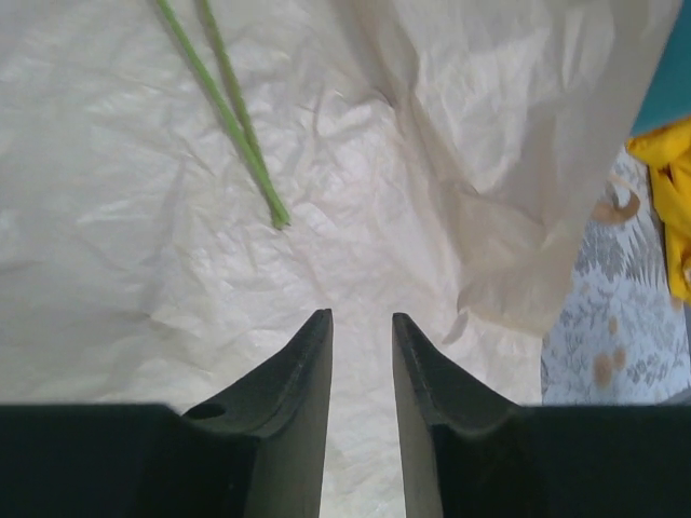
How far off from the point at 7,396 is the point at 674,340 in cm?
68.6

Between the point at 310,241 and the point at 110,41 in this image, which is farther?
the point at 310,241

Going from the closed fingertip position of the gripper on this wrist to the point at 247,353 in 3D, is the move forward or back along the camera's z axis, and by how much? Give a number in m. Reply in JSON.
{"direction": "forward", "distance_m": 0.120}

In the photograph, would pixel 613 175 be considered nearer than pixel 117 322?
No

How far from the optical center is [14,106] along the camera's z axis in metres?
0.22

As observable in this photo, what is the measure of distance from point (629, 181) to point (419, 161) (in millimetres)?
363

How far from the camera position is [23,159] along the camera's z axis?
0.22 metres

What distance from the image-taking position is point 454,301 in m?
0.36

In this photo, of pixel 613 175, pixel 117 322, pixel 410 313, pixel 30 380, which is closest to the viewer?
pixel 30 380

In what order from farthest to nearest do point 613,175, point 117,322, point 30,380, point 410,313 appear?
point 613,175 > point 410,313 > point 117,322 > point 30,380

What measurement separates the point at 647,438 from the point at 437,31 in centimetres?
28.8

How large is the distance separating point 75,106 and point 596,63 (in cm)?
28.6

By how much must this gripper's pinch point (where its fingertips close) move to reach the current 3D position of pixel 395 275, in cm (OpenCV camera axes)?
(3.0, -0.8, 18.3)

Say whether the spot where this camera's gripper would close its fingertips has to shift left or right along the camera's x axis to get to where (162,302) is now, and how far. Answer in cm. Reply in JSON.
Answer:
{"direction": "left", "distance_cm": 10.0}

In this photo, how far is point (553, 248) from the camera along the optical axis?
0.29 meters

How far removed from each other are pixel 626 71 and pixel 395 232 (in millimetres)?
170

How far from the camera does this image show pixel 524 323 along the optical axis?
33.4 centimetres

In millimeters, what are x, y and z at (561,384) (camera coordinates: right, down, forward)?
(210, 122, 435)

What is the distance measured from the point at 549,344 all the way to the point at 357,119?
28.4cm

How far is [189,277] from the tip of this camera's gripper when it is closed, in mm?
137

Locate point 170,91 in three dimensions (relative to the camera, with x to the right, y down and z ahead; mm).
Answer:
(-95, -92, 259)

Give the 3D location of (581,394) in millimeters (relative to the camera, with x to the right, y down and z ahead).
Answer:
(239, 137, 452)

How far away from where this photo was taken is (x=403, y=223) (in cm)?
33.1

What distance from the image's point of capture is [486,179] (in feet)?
1.00

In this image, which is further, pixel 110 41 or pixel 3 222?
pixel 110 41

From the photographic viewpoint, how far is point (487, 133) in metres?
0.29

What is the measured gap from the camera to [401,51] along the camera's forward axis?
284 mm
